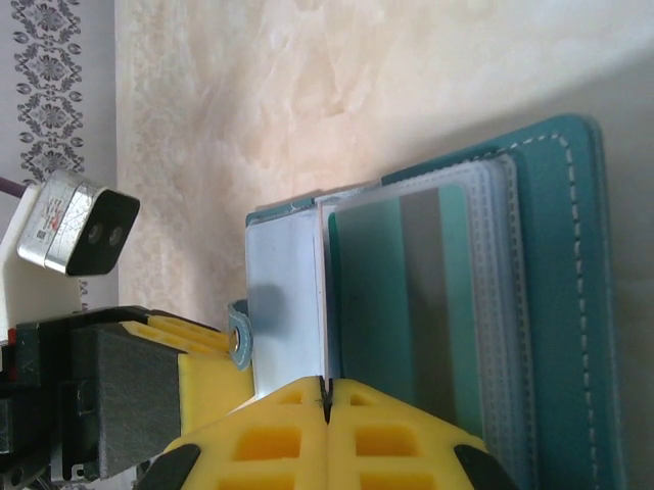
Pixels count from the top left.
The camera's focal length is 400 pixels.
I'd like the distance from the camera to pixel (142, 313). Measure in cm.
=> 20.3
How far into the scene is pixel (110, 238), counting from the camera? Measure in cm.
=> 19.3
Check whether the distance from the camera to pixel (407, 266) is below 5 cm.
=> no
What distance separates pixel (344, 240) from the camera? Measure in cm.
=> 11.7
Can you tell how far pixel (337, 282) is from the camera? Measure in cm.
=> 12.0
